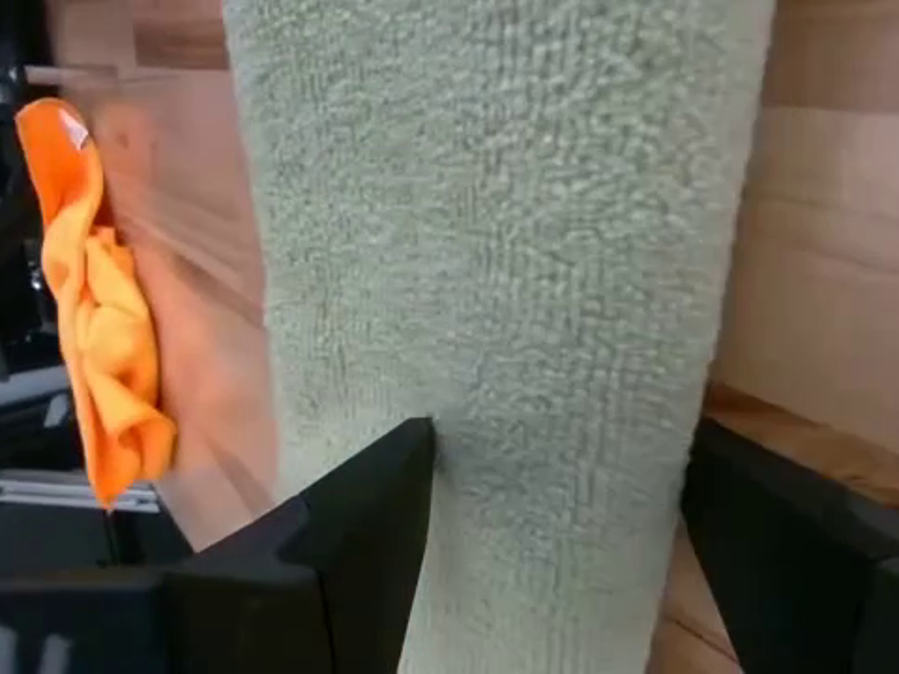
Q1. what's the in-plane offset to the cloth seen at column 499, row 141 from the tool tip's line
A1. left by 0.4 in and up by 2.0 in

Q2. If the hand keeps moving straight where it points, how far until the fingertips are level with the orange towel seen at column 107, row 337?
A2. 9.6 in

Q3. Which direction and how far sideways to align the fingertips with the orange towel seen at column 107, row 337?
A3. left by 9.8 in

Q4. how far till the fingertips are even with the cloth seen at column 499, row 141
A4. 0.3 in

